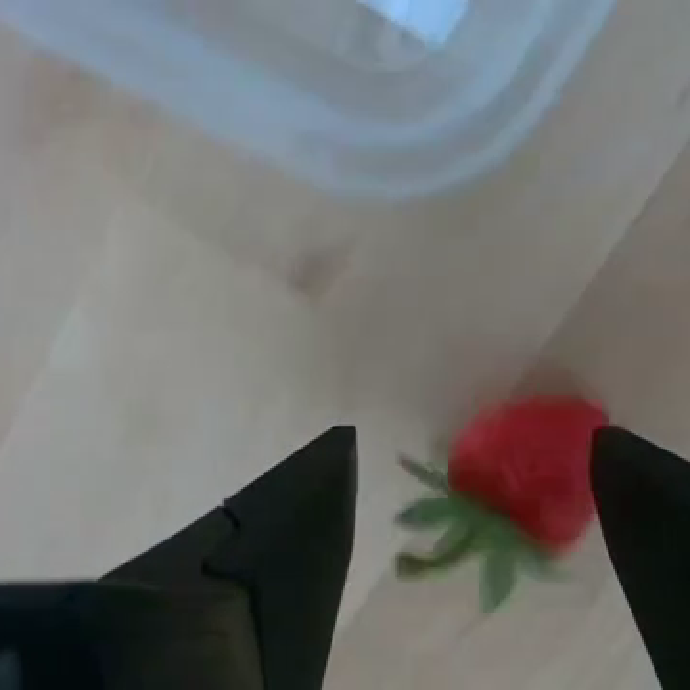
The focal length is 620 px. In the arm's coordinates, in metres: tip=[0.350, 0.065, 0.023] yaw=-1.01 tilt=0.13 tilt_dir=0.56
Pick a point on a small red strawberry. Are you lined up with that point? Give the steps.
Small red strawberry: at (508, 506)
Going straight down, the gripper lands at: (468, 409)
Gap right in the picture ≈ 0.009 m
Gap up in the picture ≈ -0.020 m
Picture right, in the arm's axes = (cos(yaw), sin(yaw)) = (cos(-1.01), sin(-1.01)) = (0.532, -0.847)
Picture up, in the arm's axes = (-sin(yaw), cos(yaw)) = (0.847, 0.532)
Move = gap right × picture right + gap up × picture up = 0.009 × (0.532, -0.847) + (-0.020) × (0.847, 0.532) = (-0.012, -0.018) m
New position = tip + move = (0.350, 0.065) + (-0.012, -0.018) = (0.338, 0.047) m
Distance to move = √((-0.012)² + (-0.018)²) = 0.022 m
Lined up (within 0.02 m)? 0.022 ≥ 0.02, so no
